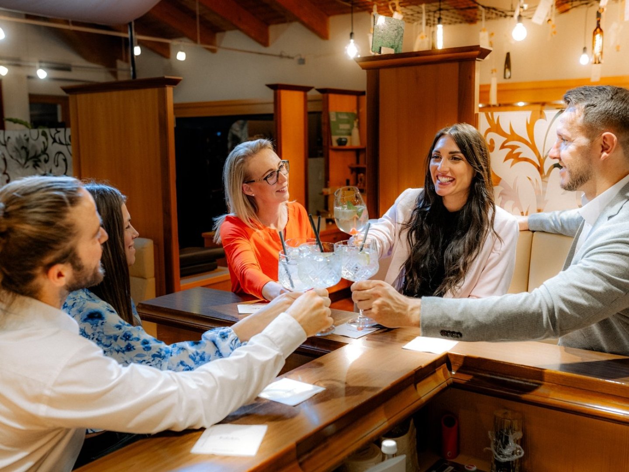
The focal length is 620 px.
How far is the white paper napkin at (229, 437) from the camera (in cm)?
125.9
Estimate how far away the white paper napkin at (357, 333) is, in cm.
199.9
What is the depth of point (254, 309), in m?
2.396
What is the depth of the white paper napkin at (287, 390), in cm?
149.2
